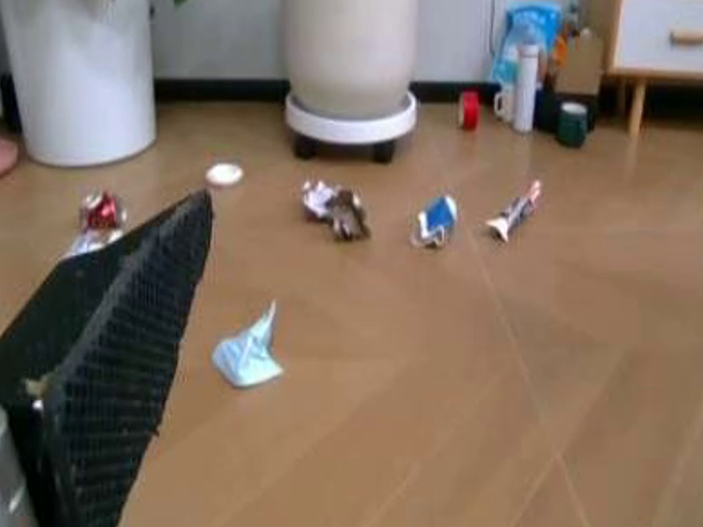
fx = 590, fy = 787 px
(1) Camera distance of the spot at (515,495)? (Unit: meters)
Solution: 0.819 meters
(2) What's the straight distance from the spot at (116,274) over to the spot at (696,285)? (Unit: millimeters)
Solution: 1387 millimeters
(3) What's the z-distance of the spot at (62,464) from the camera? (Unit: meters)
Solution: 0.070 meters
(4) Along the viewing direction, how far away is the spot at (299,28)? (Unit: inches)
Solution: 62.4 inches
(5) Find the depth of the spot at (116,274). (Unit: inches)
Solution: 3.4 inches
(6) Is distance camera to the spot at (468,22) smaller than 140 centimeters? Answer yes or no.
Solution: no
